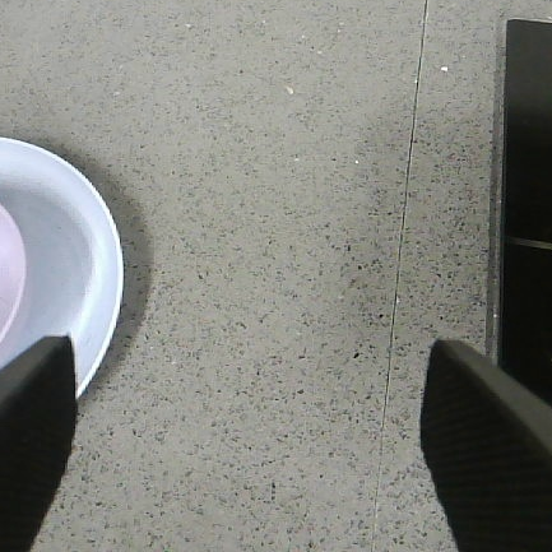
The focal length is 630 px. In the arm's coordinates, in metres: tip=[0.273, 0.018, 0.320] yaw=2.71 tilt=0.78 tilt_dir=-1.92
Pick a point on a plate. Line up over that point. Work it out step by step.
Plate: pixel (64, 219)
Where the gripper would land: (281, 461)
Error right in the image ≈ -0.140 m
Error up in the image ≈ 0.145 m
Image right, in the arm's axes = (cos(yaw), sin(yaw)) = (cos(2.71), sin(2.71)) = (-0.908, 0.418)
Image up, in the arm's axes = (-sin(yaw), cos(yaw)) = (-0.418, -0.908)
Move = error right × image right + error up × image up = -0.140 × (-0.908, 0.418) + 0.145 × (-0.418, -0.908) = (0.067, -0.190) m
Target = tip + move = (0.273, 0.018) + (0.067, -0.190) = (0.340, -0.172) m
Length of the move = √(0.067² + (-0.190)²) = 0.201 m
Lined up before the move (within 0.02 m)? 0.201 ≥ 0.02, so no
